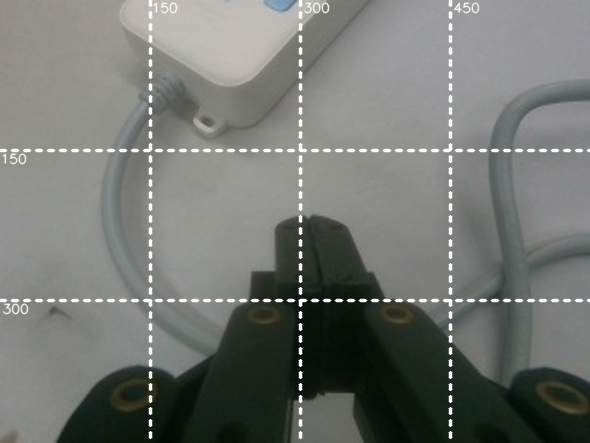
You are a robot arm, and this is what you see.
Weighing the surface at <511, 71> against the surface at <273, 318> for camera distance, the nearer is the surface at <273, 318>.
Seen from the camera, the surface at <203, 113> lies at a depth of 168 mm.
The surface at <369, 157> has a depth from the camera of 167 mm.
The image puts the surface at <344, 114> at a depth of 174 mm.
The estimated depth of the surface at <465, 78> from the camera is 180 mm.
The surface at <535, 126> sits 170 mm from the camera.
